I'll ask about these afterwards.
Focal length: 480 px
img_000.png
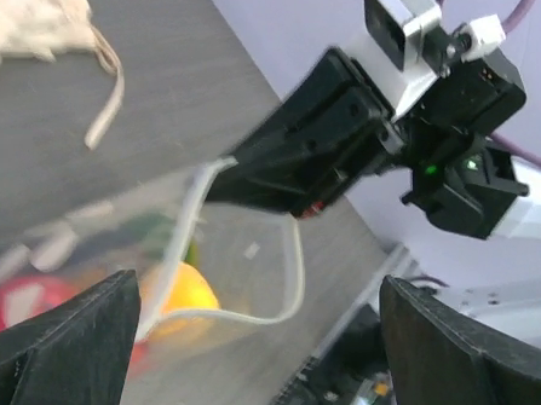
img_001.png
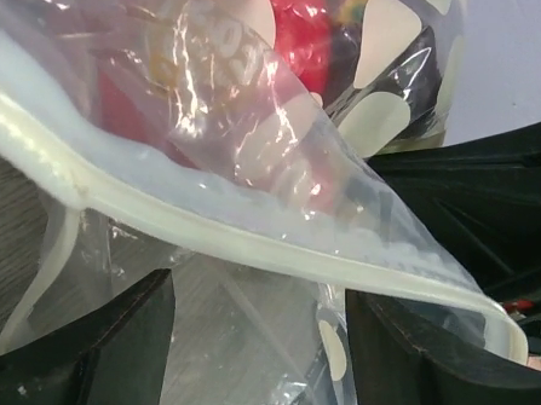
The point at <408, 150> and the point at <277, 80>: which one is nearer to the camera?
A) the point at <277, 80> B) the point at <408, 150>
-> A
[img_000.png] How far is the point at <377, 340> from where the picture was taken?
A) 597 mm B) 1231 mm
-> A
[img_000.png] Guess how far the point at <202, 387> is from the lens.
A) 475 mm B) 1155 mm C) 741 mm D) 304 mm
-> A
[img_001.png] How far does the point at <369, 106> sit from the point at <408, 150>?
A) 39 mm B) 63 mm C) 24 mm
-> A
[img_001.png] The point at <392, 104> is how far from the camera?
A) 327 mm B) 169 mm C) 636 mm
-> B
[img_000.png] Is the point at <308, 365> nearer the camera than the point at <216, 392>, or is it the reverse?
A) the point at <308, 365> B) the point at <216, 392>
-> B
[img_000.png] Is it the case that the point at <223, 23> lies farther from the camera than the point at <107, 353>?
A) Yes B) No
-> A
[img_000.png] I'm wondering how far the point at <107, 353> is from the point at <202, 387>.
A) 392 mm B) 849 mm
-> A
